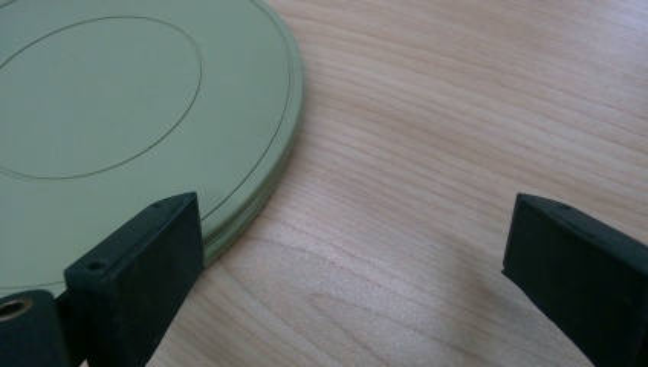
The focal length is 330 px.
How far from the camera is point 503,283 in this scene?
106 millimetres

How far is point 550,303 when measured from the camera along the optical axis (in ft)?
0.244

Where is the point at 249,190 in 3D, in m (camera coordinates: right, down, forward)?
(-0.020, 0.002, 0.092)

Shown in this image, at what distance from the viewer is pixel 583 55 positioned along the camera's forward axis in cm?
15.5

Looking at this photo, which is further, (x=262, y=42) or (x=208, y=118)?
(x=262, y=42)

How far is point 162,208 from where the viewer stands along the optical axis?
0.071 meters

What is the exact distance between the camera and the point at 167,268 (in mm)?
66

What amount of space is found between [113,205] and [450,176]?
0.362 feet

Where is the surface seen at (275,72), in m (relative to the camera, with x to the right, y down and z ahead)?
(-0.016, -0.038, 0.113)

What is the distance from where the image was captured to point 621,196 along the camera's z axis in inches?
4.73

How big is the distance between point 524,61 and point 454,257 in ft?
0.343

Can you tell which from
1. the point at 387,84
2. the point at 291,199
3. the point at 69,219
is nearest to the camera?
the point at 69,219

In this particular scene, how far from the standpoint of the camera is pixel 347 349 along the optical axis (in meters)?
0.098

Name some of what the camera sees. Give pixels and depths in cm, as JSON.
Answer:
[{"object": "disc", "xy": [115, 115], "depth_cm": 10.3}]

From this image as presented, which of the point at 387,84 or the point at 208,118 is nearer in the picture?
the point at 208,118

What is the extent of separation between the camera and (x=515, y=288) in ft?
0.345

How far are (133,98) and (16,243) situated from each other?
5.1 cm

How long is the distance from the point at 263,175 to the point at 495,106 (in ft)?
0.347
